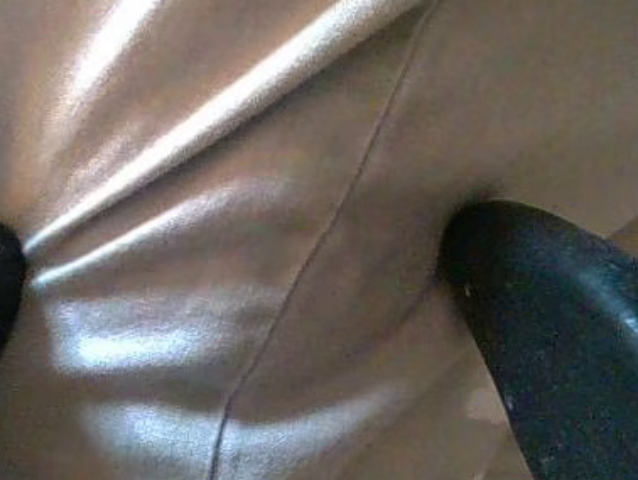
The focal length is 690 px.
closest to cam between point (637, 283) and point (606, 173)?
Point (637, 283)

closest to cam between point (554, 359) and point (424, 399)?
Point (554, 359)

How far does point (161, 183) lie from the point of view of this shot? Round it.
9 cm

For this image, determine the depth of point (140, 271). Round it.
9 cm

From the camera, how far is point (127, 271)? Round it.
9 cm

